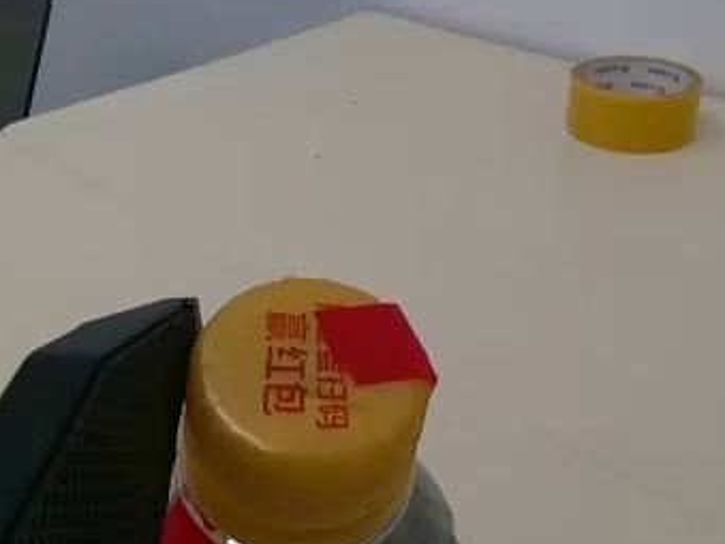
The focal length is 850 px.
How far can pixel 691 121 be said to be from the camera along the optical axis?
0.585 metres

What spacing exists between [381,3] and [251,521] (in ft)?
2.661

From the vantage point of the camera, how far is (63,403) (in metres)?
0.071

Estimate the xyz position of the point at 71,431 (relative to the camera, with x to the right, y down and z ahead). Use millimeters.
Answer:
(-23, 13, 69)

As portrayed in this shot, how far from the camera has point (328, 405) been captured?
0.314 feet

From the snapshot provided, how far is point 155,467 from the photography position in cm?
8.6

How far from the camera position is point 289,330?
0.334ft

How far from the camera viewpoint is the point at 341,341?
102mm

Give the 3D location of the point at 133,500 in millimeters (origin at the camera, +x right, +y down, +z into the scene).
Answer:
(-21, 21, 81)

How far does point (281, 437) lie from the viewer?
9.2 centimetres

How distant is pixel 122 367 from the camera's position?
7.9 cm

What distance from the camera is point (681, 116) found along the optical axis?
569 millimetres

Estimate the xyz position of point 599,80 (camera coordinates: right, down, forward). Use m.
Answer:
(0.173, -0.140, 0.605)
